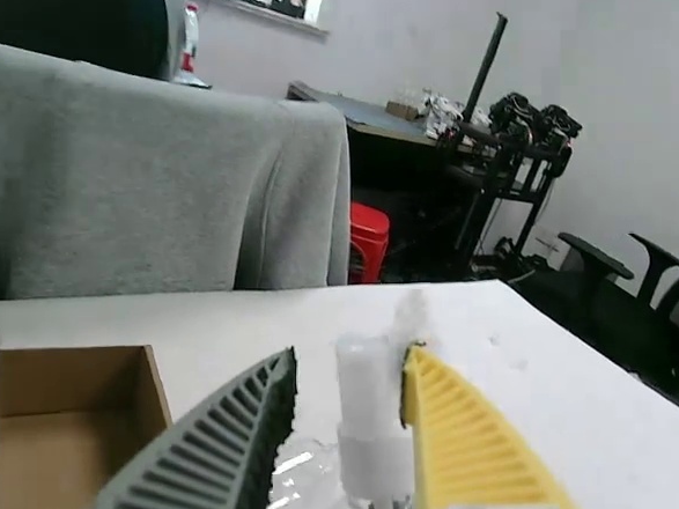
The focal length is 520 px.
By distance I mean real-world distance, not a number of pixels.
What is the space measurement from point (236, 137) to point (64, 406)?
0.240 meters

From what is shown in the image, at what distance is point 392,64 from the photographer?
2.494 meters

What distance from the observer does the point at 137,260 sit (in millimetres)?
450

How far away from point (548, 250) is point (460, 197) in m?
0.729

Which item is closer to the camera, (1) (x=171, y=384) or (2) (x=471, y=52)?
(1) (x=171, y=384)

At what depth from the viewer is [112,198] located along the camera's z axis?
0.412m

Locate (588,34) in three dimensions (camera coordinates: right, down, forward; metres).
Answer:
(1.146, -1.016, 2.418)

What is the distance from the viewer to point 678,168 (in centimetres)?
209.6

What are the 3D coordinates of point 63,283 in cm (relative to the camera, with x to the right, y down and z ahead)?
(-22.6, 2.4, 42.7)

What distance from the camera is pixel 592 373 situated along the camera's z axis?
537 mm

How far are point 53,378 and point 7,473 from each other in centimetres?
5.8

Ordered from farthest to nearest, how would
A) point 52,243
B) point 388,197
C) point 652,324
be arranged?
1. point 388,197
2. point 652,324
3. point 52,243

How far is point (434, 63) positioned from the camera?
2.554 m

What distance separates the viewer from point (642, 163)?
7.285 feet

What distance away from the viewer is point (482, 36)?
2571mm

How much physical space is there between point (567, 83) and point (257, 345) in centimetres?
253.0

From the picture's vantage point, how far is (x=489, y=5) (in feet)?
8.235

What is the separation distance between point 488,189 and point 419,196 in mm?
299

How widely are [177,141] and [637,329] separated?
1.323 m

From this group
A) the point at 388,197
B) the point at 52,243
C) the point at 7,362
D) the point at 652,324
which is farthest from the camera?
the point at 388,197

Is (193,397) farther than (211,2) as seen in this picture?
No

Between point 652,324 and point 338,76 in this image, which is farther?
point 338,76

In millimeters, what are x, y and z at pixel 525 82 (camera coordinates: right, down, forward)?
(952, -878, 2682)
